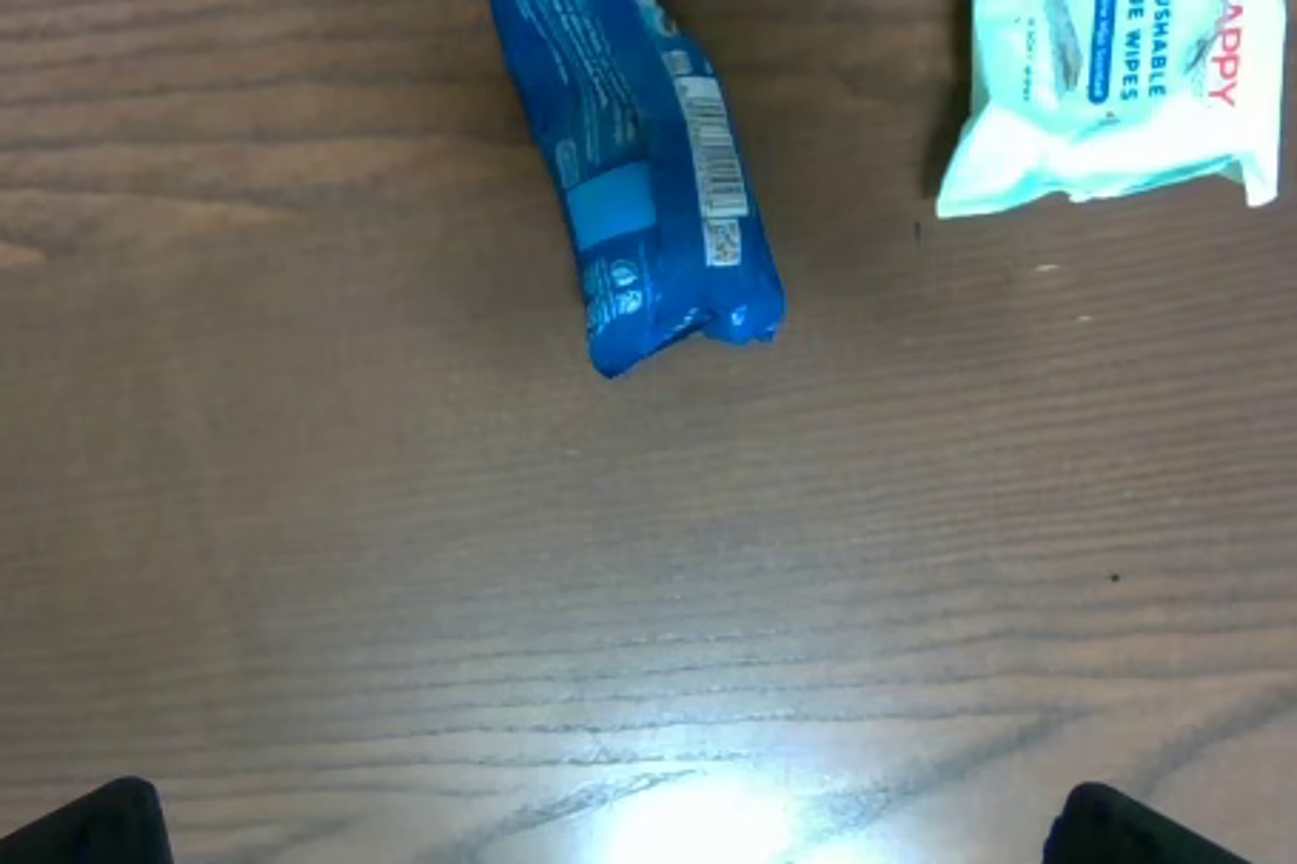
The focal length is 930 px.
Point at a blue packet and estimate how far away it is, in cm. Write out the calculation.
Pixel: (608, 69)
Endpoints: (557, 187), (733, 137)
Span in pixels = sqrt((733 - 557)^2 + (187 - 137)^2) = 183 px
Physical span ≈ 4.6 cm
Depth = focal length * physical span / span in pixels = 930 * 4.6 / 183 = 23.4 cm
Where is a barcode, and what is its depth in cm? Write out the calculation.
Pixel: (702, 106)
Endpoints: (699, 77), (728, 217)
Span in pixels = sqrt((728 - 699)^2 + (217 - 77)^2) = 143 px
Physical span ≈ 3.6 cm
Depth = focal length * physical span / span in pixels = 930 * 3.6 / 143 = 23.4 cm
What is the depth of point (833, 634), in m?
0.272
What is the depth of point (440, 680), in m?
0.279
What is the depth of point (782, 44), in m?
0.262
